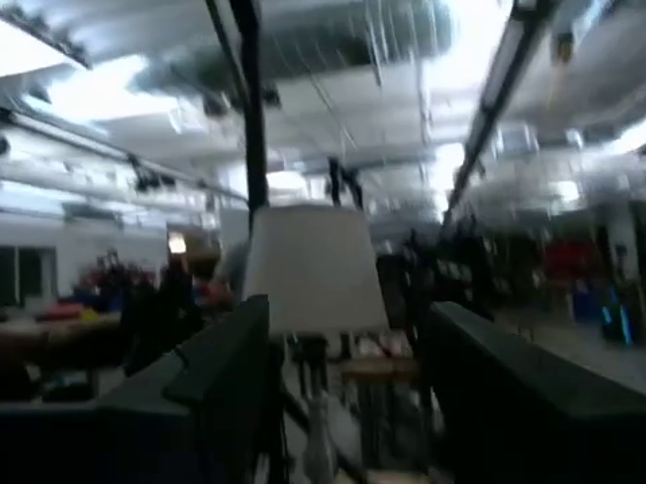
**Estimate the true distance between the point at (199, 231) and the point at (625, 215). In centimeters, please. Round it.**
464

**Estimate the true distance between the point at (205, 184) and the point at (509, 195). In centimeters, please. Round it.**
343

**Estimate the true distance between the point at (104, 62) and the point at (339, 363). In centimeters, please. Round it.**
243

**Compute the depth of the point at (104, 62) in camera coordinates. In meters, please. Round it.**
2.81

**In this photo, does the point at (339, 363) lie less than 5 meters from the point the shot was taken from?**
yes

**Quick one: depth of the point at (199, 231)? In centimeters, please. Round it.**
504

